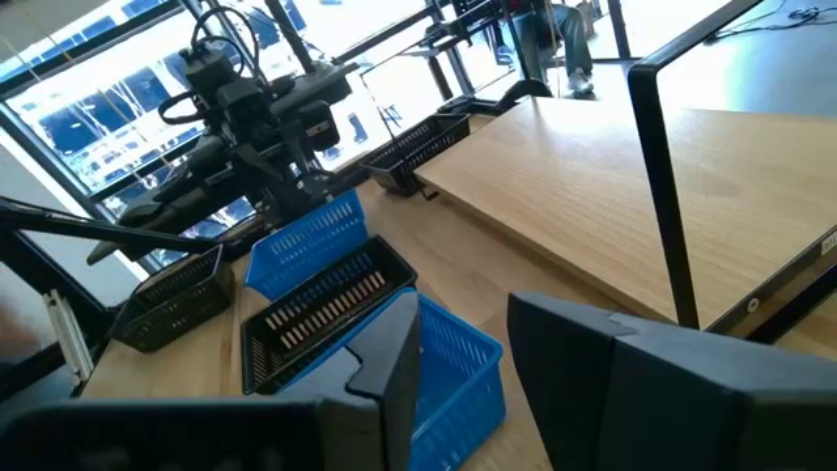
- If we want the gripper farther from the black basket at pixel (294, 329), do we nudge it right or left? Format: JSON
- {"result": "right"}
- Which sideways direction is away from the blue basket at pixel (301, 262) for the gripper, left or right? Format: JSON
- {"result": "right"}
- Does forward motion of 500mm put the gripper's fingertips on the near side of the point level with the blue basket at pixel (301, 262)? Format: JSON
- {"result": false}
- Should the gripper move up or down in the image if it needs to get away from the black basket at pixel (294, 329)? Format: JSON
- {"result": "up"}
